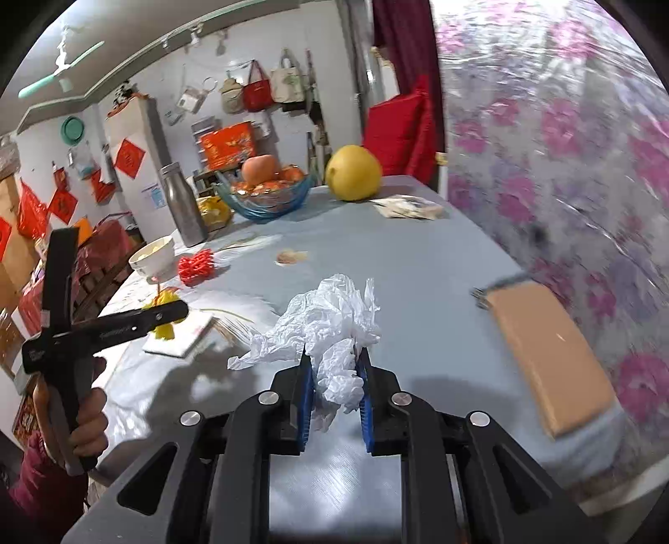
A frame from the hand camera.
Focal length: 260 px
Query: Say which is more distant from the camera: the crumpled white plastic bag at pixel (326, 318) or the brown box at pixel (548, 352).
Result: brown box
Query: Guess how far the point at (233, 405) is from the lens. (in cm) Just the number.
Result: 20.5
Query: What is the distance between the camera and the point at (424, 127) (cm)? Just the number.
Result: 73.5
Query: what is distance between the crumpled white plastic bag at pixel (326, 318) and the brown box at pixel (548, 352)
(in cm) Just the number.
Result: 19.8
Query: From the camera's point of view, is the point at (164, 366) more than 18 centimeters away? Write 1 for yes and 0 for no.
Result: 1
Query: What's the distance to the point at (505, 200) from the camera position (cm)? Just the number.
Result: 44.3
